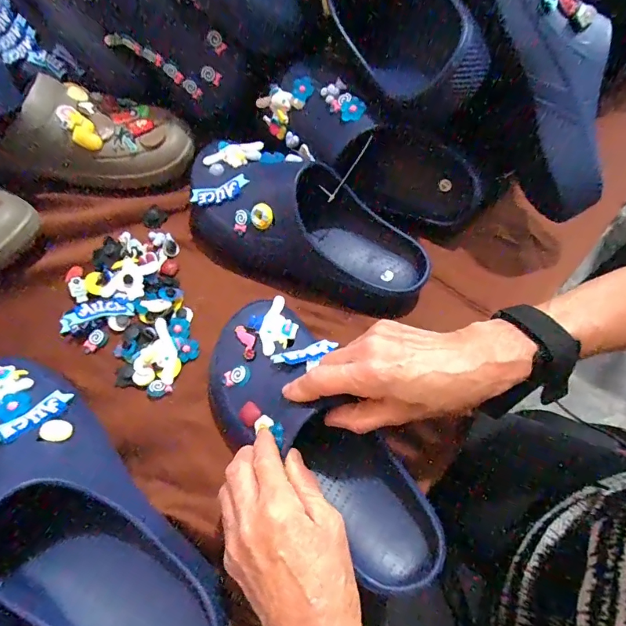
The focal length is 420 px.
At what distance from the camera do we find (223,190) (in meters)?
0.43

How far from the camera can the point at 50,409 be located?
0.33 metres

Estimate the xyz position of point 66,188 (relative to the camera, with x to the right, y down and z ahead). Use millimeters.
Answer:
(-296, -150, 499)

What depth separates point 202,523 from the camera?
347 millimetres

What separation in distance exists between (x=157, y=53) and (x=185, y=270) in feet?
0.75

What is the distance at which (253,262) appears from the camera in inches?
17.46

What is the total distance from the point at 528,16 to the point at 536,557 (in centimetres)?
44.7

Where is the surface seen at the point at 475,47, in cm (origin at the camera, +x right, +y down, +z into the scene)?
(13.7, -22.4, 35.0)

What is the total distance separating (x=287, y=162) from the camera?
1.388 ft

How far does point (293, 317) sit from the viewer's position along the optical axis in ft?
1.25

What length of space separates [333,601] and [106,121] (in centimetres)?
50.5

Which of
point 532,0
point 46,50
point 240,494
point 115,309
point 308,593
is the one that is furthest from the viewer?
point 46,50

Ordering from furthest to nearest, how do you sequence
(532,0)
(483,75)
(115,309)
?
(115,309) > (483,75) > (532,0)

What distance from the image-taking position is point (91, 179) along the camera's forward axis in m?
0.50

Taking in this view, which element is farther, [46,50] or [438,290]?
[46,50]

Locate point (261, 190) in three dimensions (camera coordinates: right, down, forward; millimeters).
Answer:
(-52, -123, 419)

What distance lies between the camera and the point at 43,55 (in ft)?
1.75

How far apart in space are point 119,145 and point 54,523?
1.248ft

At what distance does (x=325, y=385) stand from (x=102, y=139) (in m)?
0.39

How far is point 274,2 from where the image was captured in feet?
1.33

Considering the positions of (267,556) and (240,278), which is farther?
(240,278)

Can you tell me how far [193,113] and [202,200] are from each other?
5.03 inches

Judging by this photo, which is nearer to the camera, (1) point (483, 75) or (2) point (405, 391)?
(2) point (405, 391)
